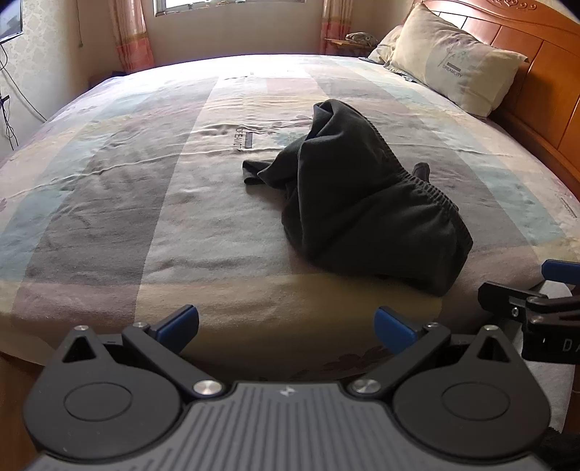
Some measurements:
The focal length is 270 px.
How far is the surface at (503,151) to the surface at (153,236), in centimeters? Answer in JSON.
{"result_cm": 88.2}

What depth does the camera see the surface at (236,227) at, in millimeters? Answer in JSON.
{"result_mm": 335}

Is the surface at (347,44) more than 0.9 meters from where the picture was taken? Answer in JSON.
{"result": true}

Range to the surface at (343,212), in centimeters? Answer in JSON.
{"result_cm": 27.7}

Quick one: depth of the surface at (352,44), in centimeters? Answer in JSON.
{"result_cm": 156.7}

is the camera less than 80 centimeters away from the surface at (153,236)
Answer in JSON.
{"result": true}

